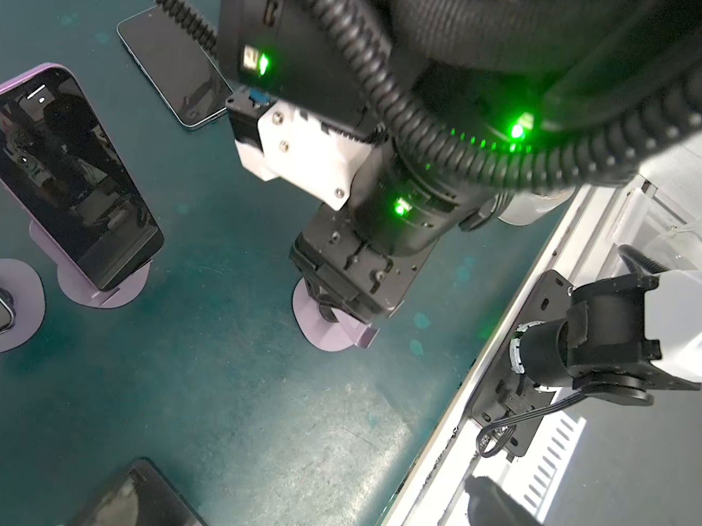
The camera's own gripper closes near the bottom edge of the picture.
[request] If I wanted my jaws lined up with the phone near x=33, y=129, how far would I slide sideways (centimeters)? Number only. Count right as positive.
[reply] -16.0
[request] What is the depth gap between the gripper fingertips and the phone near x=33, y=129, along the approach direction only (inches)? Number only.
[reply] 7.0
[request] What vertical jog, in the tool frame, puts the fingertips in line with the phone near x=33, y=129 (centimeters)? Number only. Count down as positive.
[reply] -7.6
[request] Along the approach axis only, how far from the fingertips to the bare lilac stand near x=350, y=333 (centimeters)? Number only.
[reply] 19.8
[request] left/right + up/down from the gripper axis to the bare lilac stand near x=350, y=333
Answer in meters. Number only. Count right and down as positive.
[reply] (0.046, 0.074)
